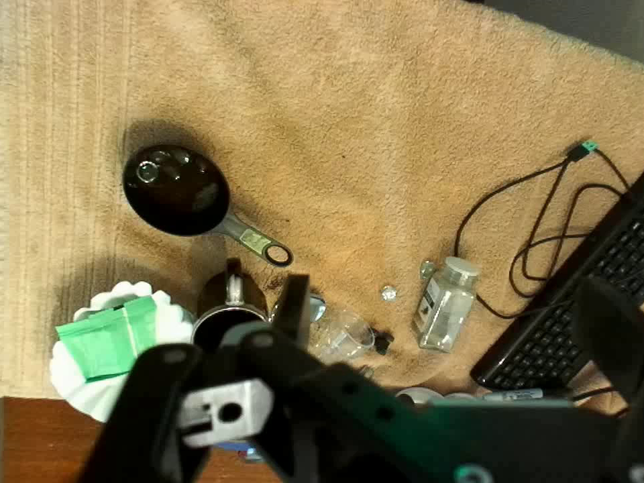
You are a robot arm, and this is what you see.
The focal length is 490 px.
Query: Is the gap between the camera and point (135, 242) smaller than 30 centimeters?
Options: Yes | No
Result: No
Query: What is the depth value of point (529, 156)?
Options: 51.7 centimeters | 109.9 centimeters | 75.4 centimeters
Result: 51.7 centimeters
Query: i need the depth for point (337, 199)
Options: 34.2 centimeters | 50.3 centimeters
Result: 50.3 centimeters
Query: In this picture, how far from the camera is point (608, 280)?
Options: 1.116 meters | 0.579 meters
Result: 0.579 meters
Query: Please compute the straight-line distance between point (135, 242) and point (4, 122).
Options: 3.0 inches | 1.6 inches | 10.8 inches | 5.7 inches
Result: 5.7 inches
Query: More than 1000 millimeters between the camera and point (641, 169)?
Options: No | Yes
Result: No
